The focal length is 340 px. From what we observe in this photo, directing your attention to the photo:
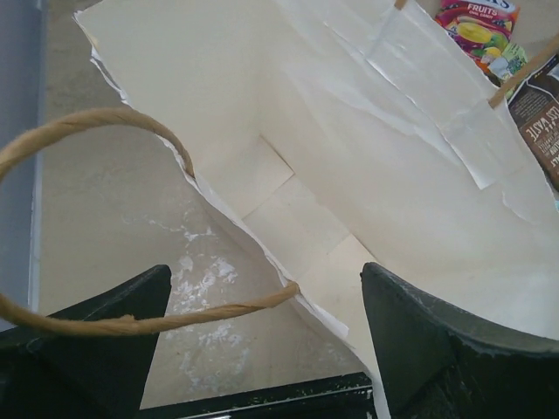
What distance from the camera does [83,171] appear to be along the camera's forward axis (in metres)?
0.458

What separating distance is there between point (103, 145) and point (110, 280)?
0.187 metres

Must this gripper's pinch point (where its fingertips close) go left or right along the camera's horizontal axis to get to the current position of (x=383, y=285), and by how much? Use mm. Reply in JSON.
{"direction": "right", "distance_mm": 43}

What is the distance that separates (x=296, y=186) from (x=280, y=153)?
51 millimetres

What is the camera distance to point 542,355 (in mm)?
47

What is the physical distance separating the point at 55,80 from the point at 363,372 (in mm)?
587

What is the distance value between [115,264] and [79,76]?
0.937 ft

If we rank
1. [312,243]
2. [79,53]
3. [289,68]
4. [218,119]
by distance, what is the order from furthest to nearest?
[79,53], [312,243], [218,119], [289,68]

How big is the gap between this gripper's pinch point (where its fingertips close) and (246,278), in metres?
0.300

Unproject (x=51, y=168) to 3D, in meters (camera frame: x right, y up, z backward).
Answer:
(-0.316, 0.059, -0.456)

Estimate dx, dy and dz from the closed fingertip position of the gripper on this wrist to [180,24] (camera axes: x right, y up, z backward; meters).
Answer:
(-0.067, 0.162, -0.096)

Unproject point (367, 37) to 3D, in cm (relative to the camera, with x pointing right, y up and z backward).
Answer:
(5.6, 11.7, -22.6)

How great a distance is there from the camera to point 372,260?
457mm

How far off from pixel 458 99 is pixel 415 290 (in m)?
0.145

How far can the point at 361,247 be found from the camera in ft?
1.507

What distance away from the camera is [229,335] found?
42.1cm

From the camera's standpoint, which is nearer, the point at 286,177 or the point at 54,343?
the point at 54,343

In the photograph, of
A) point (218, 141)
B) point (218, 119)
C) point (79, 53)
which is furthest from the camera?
point (79, 53)

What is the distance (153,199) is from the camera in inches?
17.91

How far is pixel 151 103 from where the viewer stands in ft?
0.923

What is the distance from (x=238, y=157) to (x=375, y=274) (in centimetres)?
37.4

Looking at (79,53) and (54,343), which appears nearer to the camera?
(54,343)

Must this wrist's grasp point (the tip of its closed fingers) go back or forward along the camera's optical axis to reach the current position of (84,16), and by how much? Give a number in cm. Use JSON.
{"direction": "forward", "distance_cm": 4.1}

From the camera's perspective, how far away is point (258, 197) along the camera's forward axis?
0.462 metres

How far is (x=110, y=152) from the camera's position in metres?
0.467

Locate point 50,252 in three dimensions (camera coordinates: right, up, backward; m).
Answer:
(-0.299, -0.051, -0.430)

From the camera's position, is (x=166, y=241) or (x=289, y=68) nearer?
(x=289, y=68)
